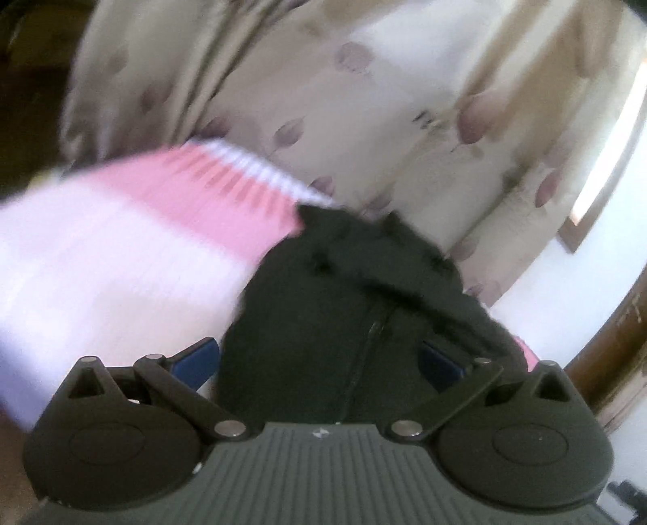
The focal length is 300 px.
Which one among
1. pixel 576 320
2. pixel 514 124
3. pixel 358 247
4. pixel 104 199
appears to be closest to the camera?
pixel 104 199

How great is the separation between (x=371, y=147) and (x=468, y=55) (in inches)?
12.40

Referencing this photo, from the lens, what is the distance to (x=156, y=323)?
198 mm

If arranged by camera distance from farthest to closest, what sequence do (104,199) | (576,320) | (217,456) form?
1. (576,320)
2. (104,199)
3. (217,456)

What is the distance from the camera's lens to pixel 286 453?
5.2 cm

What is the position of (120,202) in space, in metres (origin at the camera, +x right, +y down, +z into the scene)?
(-0.232, -0.077, 0.275)

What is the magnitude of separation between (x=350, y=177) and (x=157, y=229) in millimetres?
468

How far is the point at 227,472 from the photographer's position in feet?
0.146

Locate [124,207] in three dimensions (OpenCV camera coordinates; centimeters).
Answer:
(-22.4, -7.1, 27.4)

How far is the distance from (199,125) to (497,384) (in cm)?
67.7

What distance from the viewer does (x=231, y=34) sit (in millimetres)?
428

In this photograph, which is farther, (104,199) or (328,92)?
(328,92)

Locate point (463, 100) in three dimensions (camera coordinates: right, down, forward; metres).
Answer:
(0.284, -0.352, 0.496)

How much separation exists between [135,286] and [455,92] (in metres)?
0.657

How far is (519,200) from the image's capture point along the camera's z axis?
0.588 meters

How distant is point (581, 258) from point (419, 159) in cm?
63.9

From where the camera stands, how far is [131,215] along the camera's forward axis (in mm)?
270

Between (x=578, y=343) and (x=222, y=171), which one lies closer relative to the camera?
(x=222, y=171)

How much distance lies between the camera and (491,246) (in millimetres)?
664

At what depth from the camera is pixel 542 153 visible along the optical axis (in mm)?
522

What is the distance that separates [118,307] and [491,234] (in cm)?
73.6

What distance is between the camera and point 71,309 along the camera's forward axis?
0.158m
